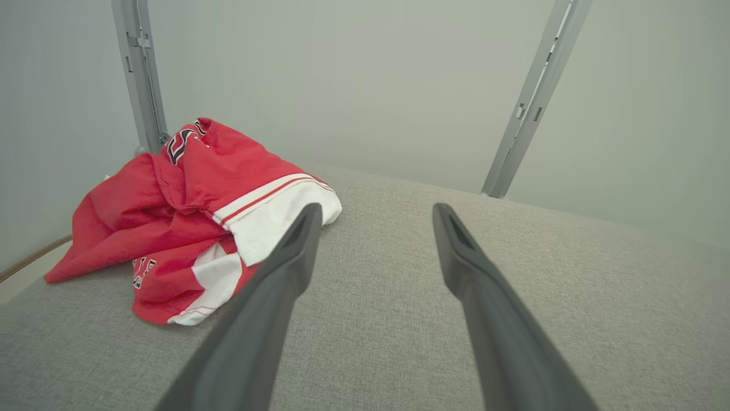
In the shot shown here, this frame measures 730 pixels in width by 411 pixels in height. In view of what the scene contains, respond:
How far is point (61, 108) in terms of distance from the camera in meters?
0.484

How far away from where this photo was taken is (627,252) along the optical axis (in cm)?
40.2

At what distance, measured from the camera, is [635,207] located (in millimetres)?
779

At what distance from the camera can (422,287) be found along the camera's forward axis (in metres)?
0.279

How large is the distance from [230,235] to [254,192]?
48 millimetres

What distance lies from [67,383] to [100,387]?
0.94 inches

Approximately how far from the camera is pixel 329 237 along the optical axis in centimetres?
32.1

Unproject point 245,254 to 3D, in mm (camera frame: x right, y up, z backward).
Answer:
(-102, -49, -239)

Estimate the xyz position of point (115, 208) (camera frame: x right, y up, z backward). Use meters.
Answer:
(-0.227, -0.010, -0.247)

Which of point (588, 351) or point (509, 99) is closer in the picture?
point (588, 351)

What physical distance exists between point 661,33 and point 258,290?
0.941m

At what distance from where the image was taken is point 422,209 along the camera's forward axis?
1.341 feet

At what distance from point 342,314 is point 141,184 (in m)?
0.224

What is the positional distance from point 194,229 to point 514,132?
2.460 ft

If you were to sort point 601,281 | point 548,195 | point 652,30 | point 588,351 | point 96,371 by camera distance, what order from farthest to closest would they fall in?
point 548,195 > point 652,30 > point 601,281 > point 588,351 > point 96,371

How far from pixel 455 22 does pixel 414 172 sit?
375 millimetres

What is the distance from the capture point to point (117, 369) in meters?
0.185

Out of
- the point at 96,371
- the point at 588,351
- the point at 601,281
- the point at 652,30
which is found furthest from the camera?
the point at 652,30

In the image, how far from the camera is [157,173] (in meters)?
0.263

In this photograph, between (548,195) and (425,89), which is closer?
(425,89)

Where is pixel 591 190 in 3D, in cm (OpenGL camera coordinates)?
(64.3, 1.8, -77.3)

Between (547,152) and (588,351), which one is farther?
(547,152)

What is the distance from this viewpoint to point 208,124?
323 millimetres
